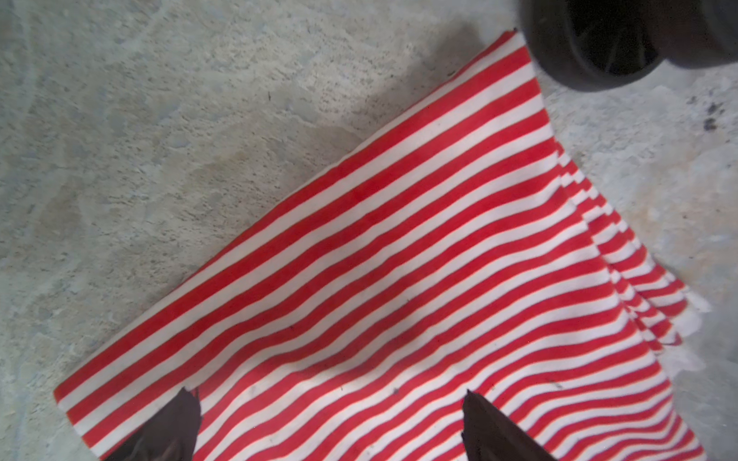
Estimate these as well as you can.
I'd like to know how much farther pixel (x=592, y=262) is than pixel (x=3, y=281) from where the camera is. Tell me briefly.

Around 4.8 cm, I think.

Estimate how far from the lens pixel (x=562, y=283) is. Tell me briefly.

That's 14.1 cm.

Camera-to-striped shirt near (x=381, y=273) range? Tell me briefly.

12.2 cm.

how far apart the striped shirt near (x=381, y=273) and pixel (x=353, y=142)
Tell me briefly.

About 4.9 cm apart.

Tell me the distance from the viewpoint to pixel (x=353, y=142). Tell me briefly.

11.4 cm from the camera.

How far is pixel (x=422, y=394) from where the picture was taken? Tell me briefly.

It's about 13.3 cm away.

